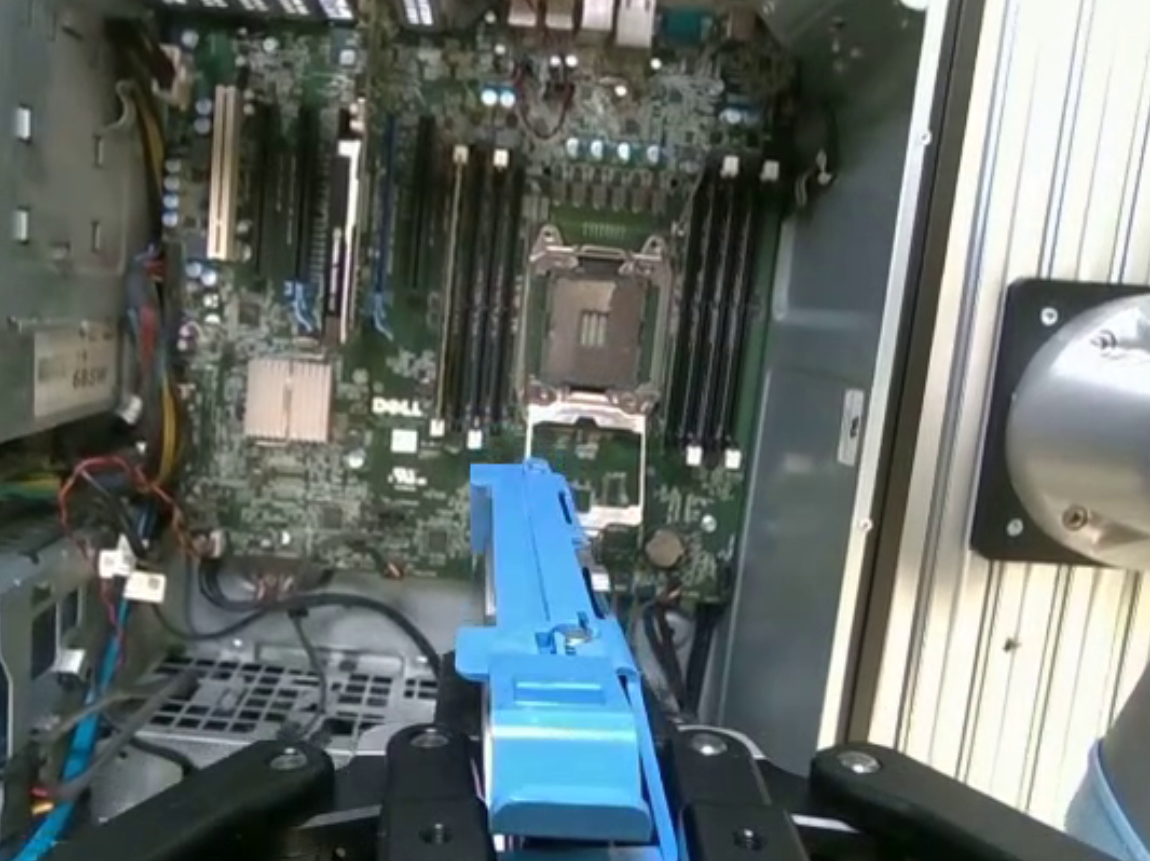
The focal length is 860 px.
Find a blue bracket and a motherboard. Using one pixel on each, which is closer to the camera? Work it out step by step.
Blue bracket: at (572, 773), depth ~ 10.3 cm
Motherboard: at (486, 244), depth ~ 45.1 cm
Compare the depths: 10.3 < 45.1
Closer: blue bracket
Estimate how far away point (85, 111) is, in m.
0.373
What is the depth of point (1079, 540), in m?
0.468
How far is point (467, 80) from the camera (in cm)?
44.0
